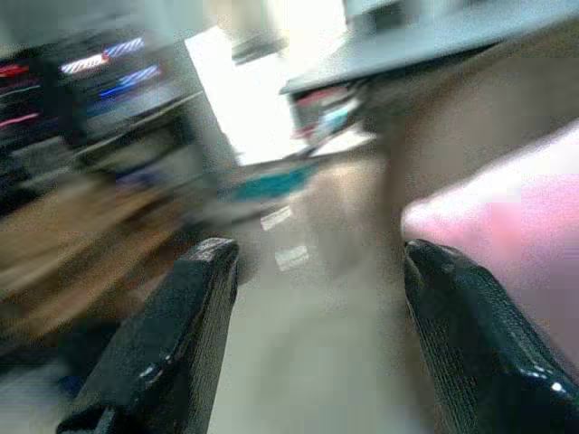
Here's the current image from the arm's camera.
depth of the point at 466,260: 83 millimeters
viewer distance to the point at 434,359: 85 millimeters
real distance the point at 434,359 to the point at 506,324: 27 millimeters
depth of the point at 504,341: 61 millimeters
the point at 194,280 depth: 73 millimeters
